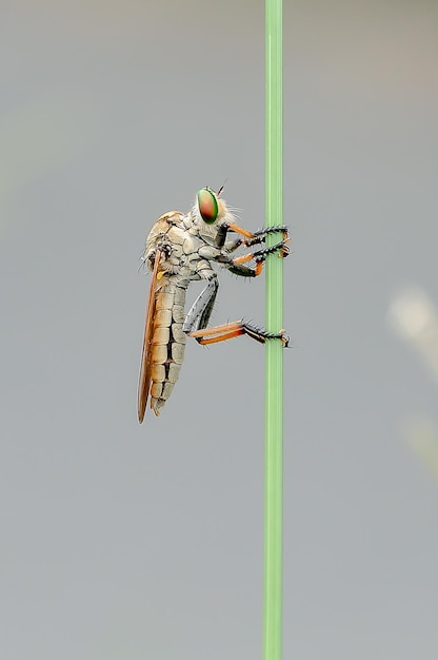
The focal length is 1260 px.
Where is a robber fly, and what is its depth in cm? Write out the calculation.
Pixel: (172, 279)
Opposite edges: (140, 421), (222, 187)
Size in pixels = sqrt((222 - 140)^2 + (421 - 187)^2) = 248 px
Real size ≈ 2.0 cm
Distance from the camera = focal length * real size / size in pixels = 1260 * 2.0 / 248 = 10.2 cm
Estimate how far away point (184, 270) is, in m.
0.105
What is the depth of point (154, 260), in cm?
10.6
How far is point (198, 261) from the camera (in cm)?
10.3
